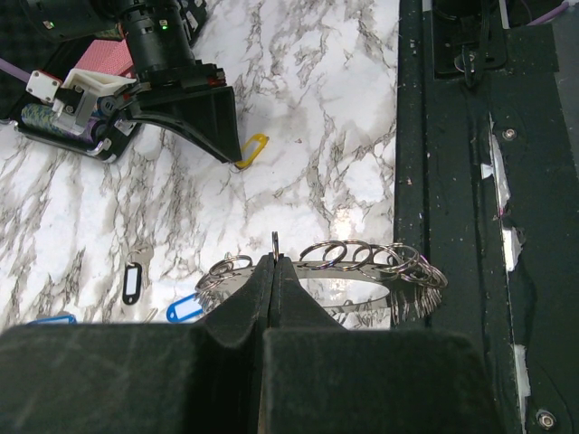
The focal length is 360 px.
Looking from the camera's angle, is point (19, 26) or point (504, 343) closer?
point (504, 343)

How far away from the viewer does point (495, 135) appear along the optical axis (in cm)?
33.8

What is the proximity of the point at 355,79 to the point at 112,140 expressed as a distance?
32.4 cm

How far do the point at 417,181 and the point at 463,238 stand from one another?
0.071m

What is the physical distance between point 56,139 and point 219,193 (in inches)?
11.32

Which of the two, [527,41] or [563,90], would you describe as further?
[527,41]

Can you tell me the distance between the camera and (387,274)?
0.172 meters

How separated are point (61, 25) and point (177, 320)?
11.72 inches

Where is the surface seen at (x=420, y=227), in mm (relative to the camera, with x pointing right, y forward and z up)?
(120, 331, -6)

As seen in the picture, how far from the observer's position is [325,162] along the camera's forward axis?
1.272 feet

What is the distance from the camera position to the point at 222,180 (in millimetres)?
421

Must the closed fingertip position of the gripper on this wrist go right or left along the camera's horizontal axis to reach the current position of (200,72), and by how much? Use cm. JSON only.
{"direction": "left", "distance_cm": 8.0}

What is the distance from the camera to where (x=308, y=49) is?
46.5cm

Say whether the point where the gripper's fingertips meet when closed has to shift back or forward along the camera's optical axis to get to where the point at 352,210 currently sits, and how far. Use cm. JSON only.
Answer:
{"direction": "forward", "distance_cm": 20.7}

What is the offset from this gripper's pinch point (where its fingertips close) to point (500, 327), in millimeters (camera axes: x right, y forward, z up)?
(171, 128, -66)

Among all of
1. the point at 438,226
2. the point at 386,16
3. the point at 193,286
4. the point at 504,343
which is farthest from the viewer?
the point at 386,16

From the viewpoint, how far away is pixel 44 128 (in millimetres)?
515

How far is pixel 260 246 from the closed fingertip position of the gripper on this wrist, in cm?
22.4

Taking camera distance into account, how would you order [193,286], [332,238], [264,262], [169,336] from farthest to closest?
[193,286] → [332,238] → [264,262] → [169,336]

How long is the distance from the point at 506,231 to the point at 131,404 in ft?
1.104

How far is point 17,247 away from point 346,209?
45.5 centimetres

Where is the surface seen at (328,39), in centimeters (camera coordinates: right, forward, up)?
(4.8, 46.0, 23.8)

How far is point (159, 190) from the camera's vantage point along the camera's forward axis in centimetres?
44.5

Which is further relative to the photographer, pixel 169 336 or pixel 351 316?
pixel 351 316

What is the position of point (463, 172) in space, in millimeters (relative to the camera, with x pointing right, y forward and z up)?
(165, 338, 47)

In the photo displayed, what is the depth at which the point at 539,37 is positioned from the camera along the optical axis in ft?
1.198

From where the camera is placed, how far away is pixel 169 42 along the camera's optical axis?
0.322m
